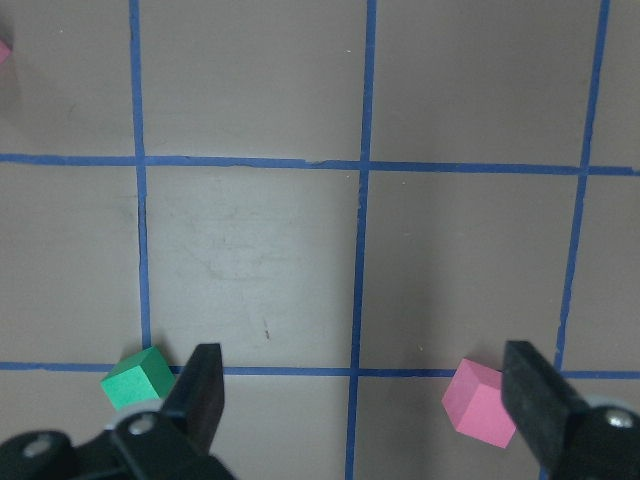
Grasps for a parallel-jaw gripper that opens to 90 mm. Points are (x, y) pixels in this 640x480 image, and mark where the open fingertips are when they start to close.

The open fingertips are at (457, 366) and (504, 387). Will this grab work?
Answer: Yes

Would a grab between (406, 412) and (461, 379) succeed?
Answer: No

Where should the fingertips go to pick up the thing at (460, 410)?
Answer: [[443, 424], [498, 391]]

